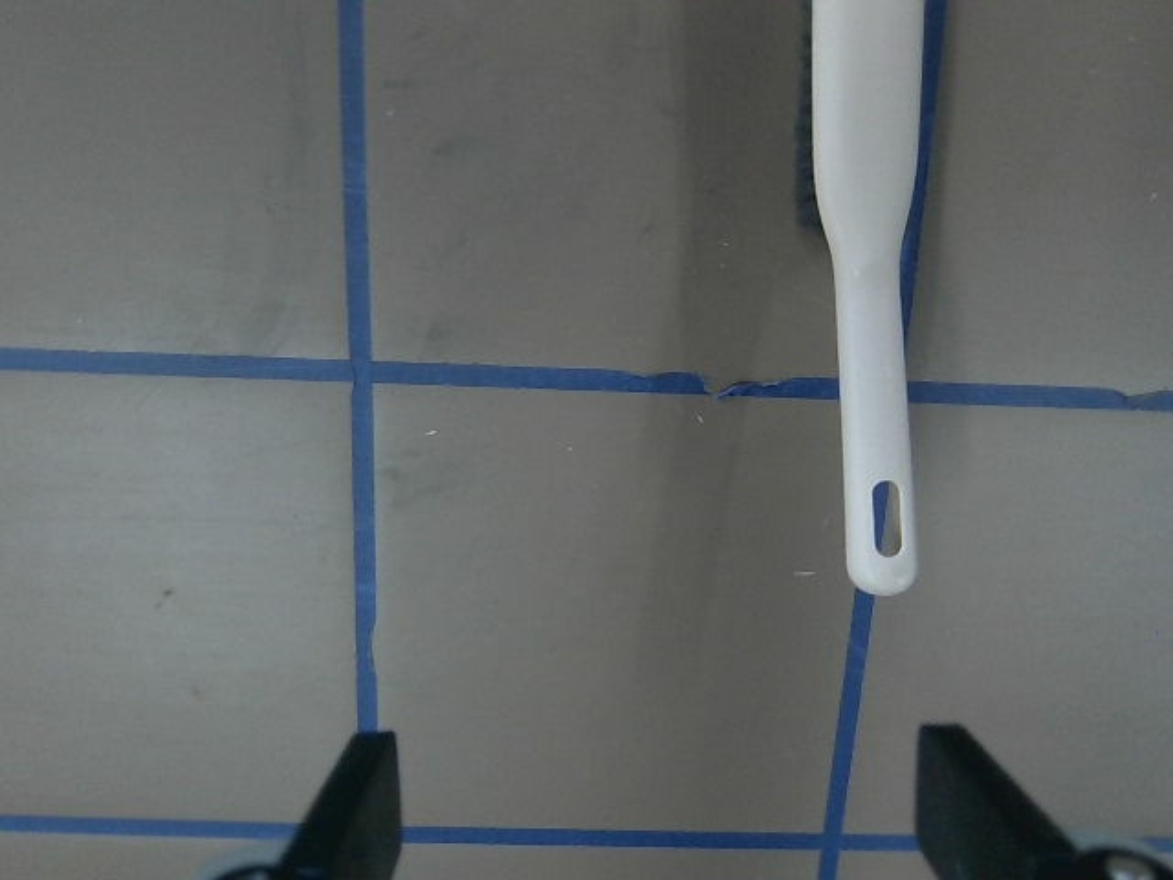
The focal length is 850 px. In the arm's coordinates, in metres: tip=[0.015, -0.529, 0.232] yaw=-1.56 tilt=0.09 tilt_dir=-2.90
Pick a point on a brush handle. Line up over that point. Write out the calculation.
Brush handle: at (866, 41)
Spot straight below the gripper: (606, 475)
Offset right in the picture ~ 0.091 m
Offset up in the picture ~ 0.170 m
Picture right, in the arm's axes = (cos(yaw), sin(yaw)) = (cos(-1.56), sin(-1.56)) = (0.011, -1.000)
Picture up, in the arm's axes = (-sin(yaw), cos(yaw)) = (1.000, 0.011)
Move = offset right * picture right + offset up * picture up = 0.091 * (0.011, -1.000) + 0.170 * (1.000, 0.011) = (0.171, -0.089) m
Target = tip + move = (0.015, -0.529) + (0.171, -0.089) = (0.186, -0.618) m
Length of the move = sqrt(0.171**2 + (-0.089)**2) = 0.193 m
Already lined up (within 0.02 m)? 0.193 >= 0.02, so no
